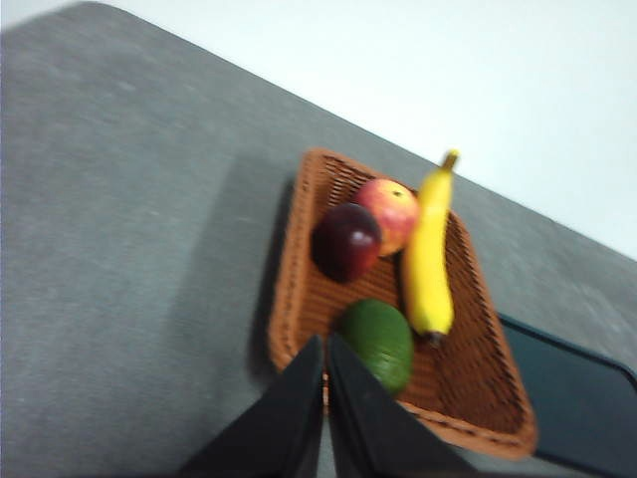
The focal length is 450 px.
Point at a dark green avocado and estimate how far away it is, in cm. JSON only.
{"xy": [378, 342], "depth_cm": 29.9}
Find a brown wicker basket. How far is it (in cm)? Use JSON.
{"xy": [300, 289], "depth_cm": 30.3}
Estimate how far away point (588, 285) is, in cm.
70.1
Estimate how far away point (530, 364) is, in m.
0.469
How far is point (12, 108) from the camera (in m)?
0.390
